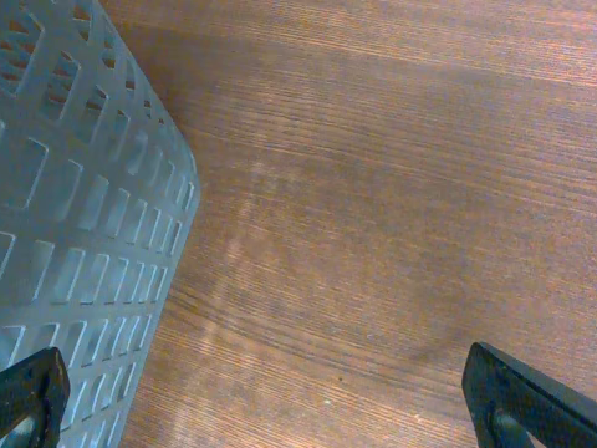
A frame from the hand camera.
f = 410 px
Tell which is farther away: the grey slotted basket at <18, 213> or the point at <327, 305>.
point at <327, 305>

distance camera the point at <107, 173>
Give it in metres.
0.198

how far between the point at <427, 147> and the grey slotted basket at <18, 213>
Give it in metres.
0.299

Work out whether the point at <139, 308> or the point at <187, 209> is the more distant one.
point at <187, 209>

I need to know: is the point at <427, 147> over 0.5 meters from the camera?
nope

